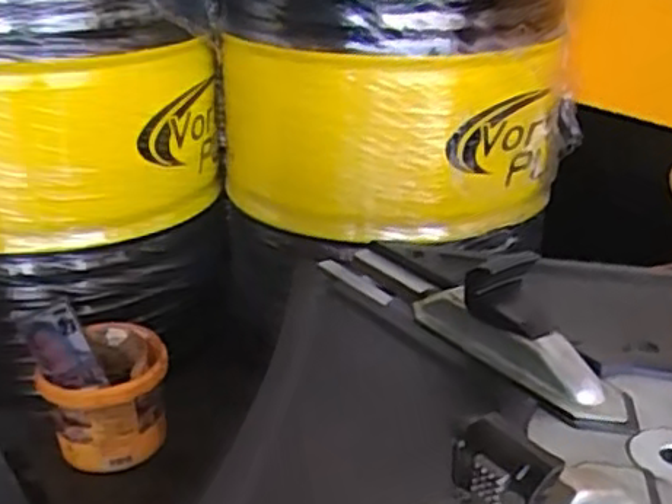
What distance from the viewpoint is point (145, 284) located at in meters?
1.327

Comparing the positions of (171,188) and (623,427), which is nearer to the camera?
(623,427)

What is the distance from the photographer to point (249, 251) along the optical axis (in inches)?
68.05

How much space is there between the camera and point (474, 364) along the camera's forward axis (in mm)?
624

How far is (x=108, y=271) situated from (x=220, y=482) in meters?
0.864

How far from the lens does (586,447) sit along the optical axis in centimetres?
53.2

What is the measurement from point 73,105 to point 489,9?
583mm

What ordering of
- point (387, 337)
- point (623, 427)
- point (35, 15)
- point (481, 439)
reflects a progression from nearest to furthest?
1. point (481, 439)
2. point (623, 427)
3. point (387, 337)
4. point (35, 15)

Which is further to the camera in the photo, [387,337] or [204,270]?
[204,270]

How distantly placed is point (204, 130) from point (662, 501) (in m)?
1.011

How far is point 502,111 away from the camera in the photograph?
1.226 metres

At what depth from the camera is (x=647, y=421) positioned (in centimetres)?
55.9

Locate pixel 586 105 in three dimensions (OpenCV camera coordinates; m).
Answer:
(0.429, -0.251, 1.462)

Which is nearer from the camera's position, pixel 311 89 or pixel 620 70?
pixel 311 89

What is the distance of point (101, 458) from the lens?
121.7 cm

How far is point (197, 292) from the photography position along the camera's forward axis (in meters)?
1.407

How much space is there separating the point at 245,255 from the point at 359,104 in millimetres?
589

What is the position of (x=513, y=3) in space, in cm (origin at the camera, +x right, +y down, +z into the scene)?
(24.5, -34.2, 117.7)

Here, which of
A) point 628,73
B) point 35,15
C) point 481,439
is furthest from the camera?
point 628,73

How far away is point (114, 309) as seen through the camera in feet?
4.330

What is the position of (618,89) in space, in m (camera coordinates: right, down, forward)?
(0.477, -0.274, 1.438)

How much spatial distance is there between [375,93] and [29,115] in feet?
1.548

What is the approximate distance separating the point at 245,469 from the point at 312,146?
2.763 ft
